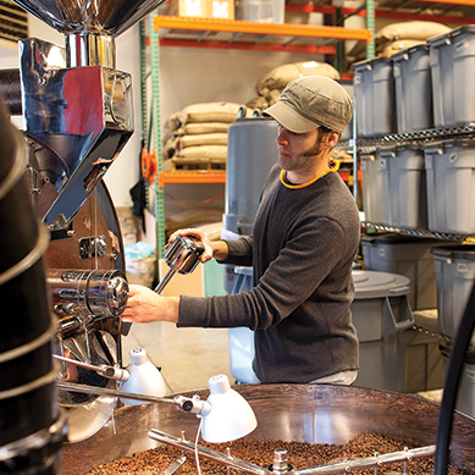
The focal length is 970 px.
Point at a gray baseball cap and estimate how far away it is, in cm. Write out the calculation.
Position in the image: (313, 105)
Edges: (264, 110), (352, 103)
Size in the image = √((352 - 264)² + (110 - 103)²) = 88 px
Real size ≈ 26.0 cm
Distance = focal length × real size / size in the image = 970 × 26.0 / 88 = 286.6 cm
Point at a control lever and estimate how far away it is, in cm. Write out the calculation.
Position in the image: (180, 259)
Edges: (156, 292), (193, 241)
Size in the image = √((193 - 156)² + (292 - 241)²) = 63 px
Real size ≈ 17.5 cm
Distance = focal length × real size / size in the image = 970 × 17.5 / 63 = 269.4 cm
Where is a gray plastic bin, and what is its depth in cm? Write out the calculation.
Position in the image: (380, 326)
Edges: (380, 272), (380, 388)
Size in the image = 388 - 272 = 116 px
Real size ≈ 46.7 cm
Distance = focal length × real size / size in the image = 970 × 46.7 / 116 = 390.5 cm
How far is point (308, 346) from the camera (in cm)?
290.5
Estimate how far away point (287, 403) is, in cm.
259.8
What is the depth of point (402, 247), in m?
4.73
